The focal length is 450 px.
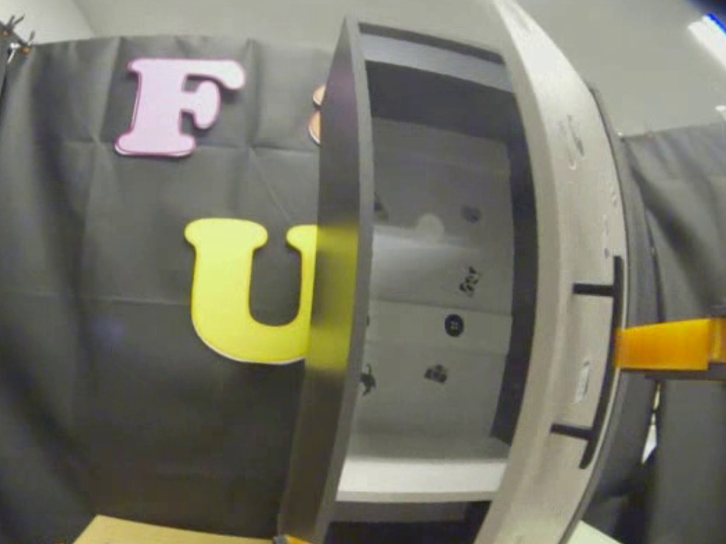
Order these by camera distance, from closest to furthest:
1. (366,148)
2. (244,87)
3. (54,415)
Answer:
(366,148), (54,415), (244,87)

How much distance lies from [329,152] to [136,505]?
89.7 centimetres

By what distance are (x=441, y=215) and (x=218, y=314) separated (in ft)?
1.601

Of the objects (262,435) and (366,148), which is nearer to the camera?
(366,148)

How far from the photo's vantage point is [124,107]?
2.879 ft

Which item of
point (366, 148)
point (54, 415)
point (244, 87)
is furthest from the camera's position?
point (244, 87)

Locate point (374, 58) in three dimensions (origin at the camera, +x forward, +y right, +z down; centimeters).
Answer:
(51.5, 4.5, -30.6)

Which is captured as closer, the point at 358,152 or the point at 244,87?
the point at 358,152

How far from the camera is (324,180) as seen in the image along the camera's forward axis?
721 millimetres

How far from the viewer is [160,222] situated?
2.775ft

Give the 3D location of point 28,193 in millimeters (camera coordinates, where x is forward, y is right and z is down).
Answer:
(746, -695, -228)

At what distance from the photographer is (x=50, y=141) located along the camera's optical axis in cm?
80.1

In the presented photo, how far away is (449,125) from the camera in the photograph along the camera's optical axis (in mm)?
799

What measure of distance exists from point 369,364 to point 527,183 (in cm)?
49.5

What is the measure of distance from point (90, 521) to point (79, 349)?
1.532 ft

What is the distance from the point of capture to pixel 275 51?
1.027 metres

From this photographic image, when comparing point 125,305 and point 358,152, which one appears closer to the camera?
point 358,152

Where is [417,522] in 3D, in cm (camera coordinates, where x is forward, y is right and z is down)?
(74.0, 15.6, 52.6)

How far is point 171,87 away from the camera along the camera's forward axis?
0.923 m

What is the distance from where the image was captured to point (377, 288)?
784 mm

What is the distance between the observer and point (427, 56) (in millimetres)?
532

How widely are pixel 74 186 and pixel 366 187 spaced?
0.707m

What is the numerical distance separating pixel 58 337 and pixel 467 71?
2.989 ft
